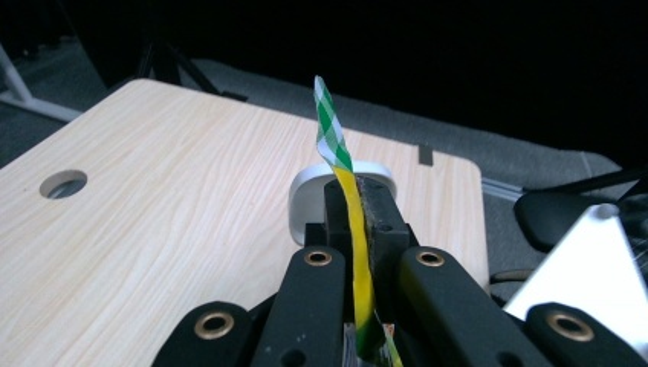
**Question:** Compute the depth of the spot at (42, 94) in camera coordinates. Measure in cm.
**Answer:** 165.4

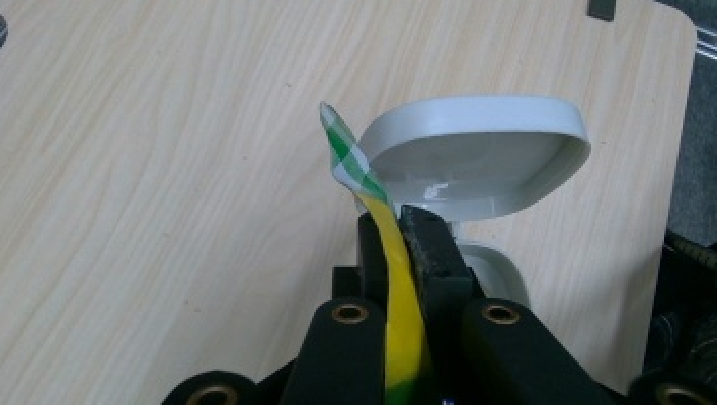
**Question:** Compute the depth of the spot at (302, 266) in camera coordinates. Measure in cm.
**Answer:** 28.5

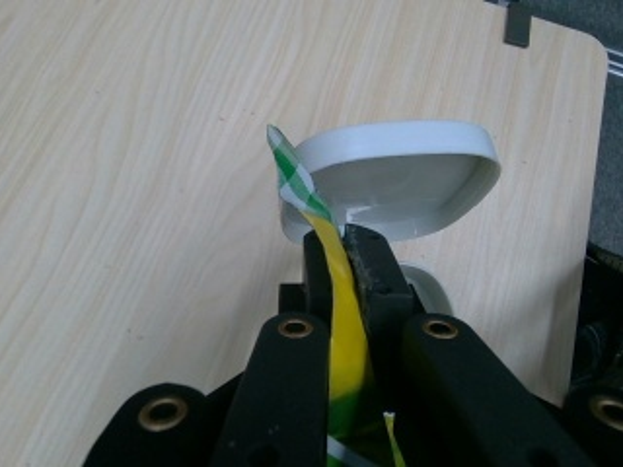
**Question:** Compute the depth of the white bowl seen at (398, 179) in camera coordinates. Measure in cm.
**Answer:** 15.0

